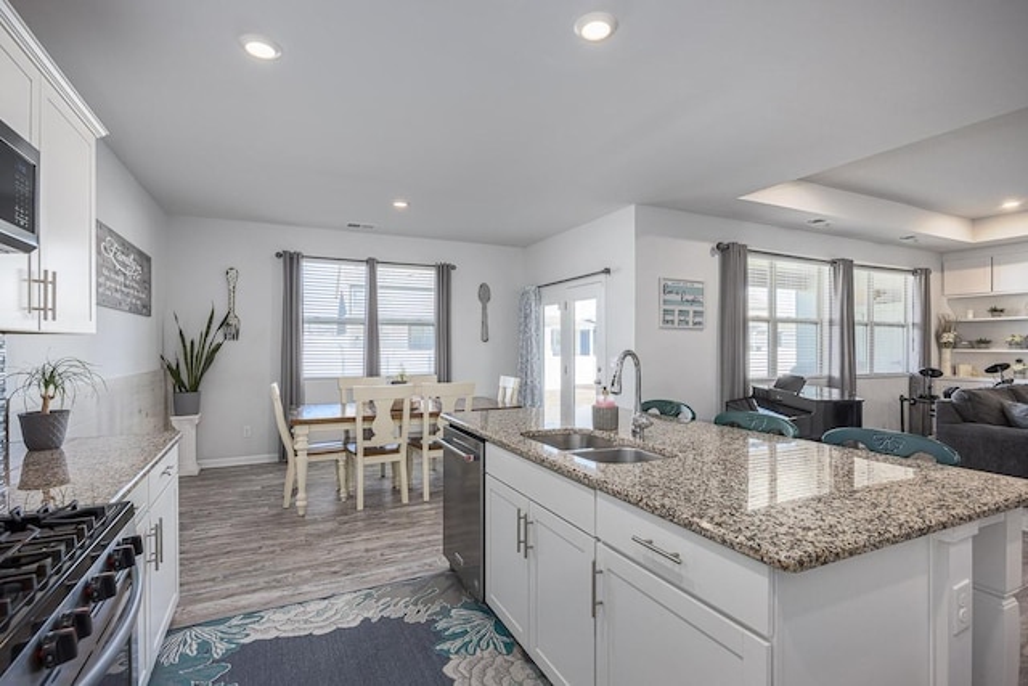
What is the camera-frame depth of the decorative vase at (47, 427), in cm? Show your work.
Opposite edges: (17, 417), (69, 417)
Actual span across the view ≈ 21.5 cm
Span in pixels = 69 - 17 = 52 px
Focal length ≈ 500 px
Depth = focal length * actual span / span in pixels = 500 * 21.5 / 52 = 206.7 cm
